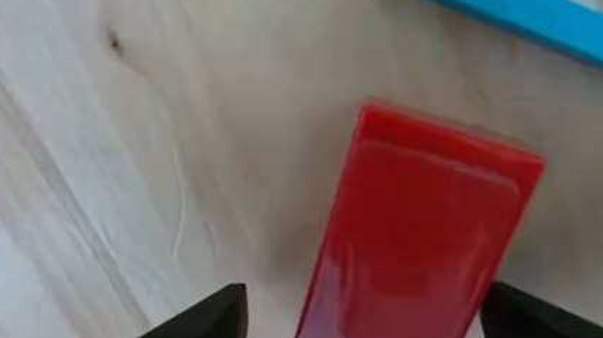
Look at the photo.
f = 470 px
In the wrist camera image, what side-to-side and up-down translation aligns the tool tip with the red block? A rough figure will do.
Right 0.01 m and up 0.02 m.

Give me the range from the camera to the red block. A rough figure will do.
0.09 m.

